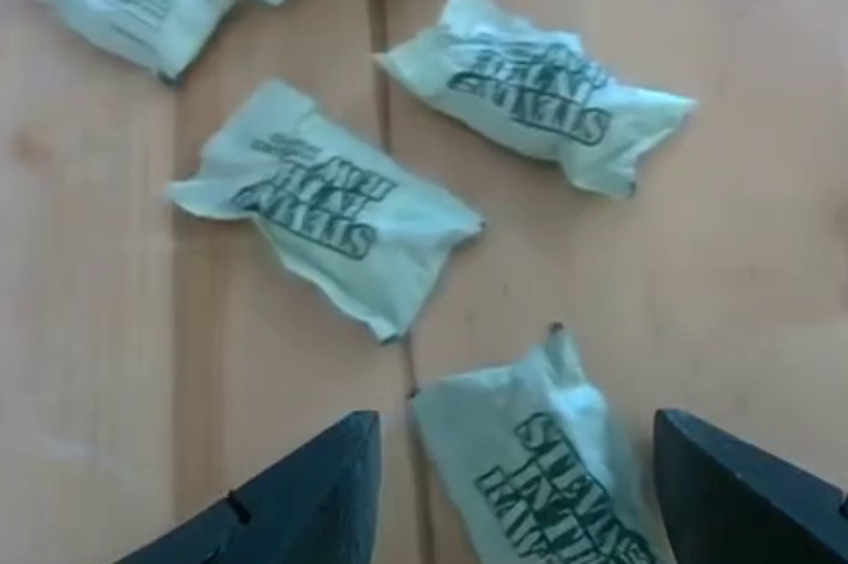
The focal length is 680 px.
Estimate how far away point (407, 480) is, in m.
0.11
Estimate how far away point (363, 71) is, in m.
0.14
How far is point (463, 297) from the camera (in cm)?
12.1
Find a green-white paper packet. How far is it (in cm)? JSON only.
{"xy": [500, 73], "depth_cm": 12.3}
